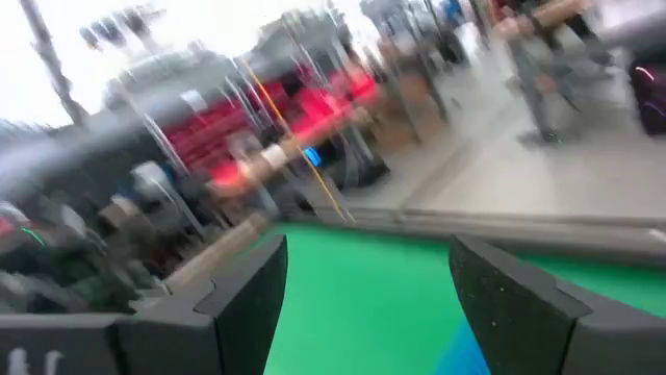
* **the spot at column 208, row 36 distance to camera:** 3.86 meters
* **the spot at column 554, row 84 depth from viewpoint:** 2.39 meters
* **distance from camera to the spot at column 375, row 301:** 0.38 meters
